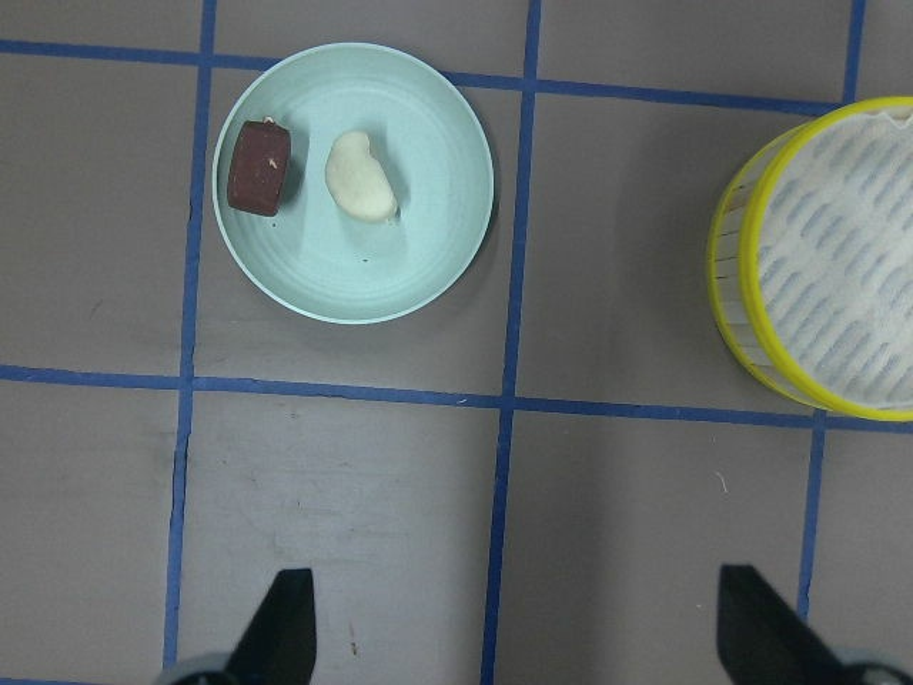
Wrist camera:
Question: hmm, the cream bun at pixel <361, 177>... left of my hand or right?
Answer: left

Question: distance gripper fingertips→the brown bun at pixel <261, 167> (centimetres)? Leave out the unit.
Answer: 36.9

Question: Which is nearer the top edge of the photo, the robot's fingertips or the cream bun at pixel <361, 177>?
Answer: the cream bun at pixel <361, 177>

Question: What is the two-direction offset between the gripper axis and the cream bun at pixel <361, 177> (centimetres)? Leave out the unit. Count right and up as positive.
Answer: -8.0, 14.0

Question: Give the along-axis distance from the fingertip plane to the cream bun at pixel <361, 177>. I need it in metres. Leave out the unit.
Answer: 0.308

